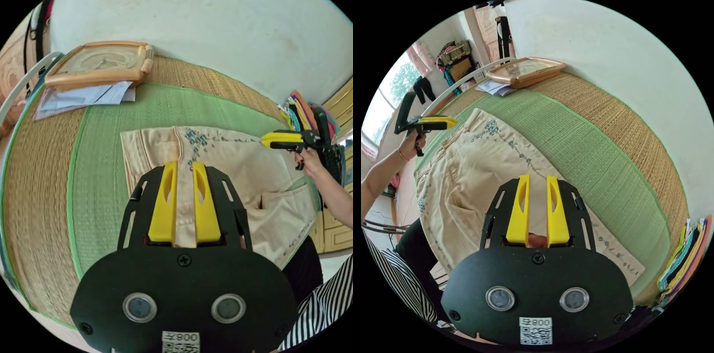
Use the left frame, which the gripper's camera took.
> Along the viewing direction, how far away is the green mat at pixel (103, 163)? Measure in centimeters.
20.6
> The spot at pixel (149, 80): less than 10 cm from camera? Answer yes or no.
no
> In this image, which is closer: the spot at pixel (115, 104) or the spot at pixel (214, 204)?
spot at pixel (214, 204)
